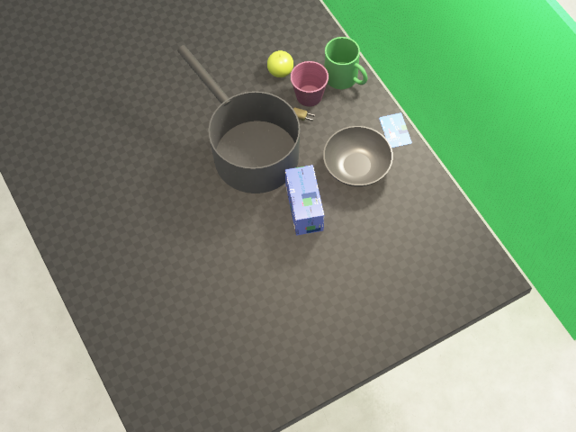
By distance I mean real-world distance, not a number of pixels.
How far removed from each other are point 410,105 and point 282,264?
1.152 meters

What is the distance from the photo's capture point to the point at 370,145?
2204 mm

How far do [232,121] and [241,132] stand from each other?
36mm

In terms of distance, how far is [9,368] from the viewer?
274.7 centimetres

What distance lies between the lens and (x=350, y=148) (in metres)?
2.210

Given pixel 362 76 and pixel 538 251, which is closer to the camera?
pixel 362 76

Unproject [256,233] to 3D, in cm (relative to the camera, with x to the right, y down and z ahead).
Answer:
(-6.8, 3.8, 212.0)

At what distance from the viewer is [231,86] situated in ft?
7.553

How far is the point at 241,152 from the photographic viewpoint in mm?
2212

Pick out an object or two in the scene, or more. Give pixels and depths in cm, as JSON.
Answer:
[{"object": "box", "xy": [304, 200], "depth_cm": 207.3}, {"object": "cup", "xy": [309, 82], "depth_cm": 228.8}]

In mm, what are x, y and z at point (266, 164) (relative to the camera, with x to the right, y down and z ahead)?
(-48, -118, 2197)

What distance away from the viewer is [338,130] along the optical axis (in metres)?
2.185

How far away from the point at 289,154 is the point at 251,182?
0.357 feet

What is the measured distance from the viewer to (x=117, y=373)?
77.80 inches

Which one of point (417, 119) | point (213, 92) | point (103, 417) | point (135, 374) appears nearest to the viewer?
point (135, 374)

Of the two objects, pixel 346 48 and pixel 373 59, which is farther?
pixel 373 59

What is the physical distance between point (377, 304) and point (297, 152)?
0.382 meters

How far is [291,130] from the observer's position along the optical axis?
2209mm
